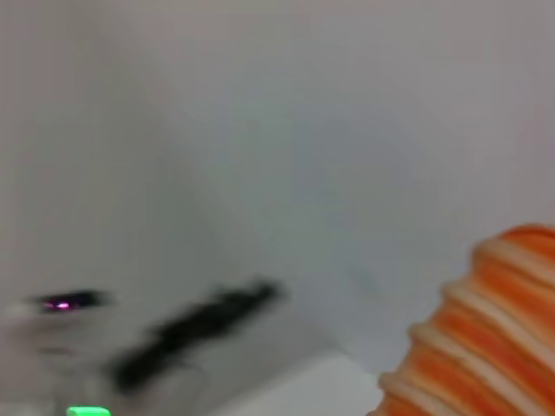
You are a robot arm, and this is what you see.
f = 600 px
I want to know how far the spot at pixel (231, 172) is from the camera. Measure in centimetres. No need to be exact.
Looks like 58 cm.
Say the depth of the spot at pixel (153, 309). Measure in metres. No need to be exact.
Around 0.64 m.
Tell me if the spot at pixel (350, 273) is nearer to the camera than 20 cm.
no
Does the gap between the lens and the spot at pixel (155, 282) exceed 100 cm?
no
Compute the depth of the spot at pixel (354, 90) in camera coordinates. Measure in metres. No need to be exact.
The depth is 0.50 m.
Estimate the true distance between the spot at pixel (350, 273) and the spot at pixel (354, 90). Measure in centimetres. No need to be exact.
Somewhere around 18 cm.
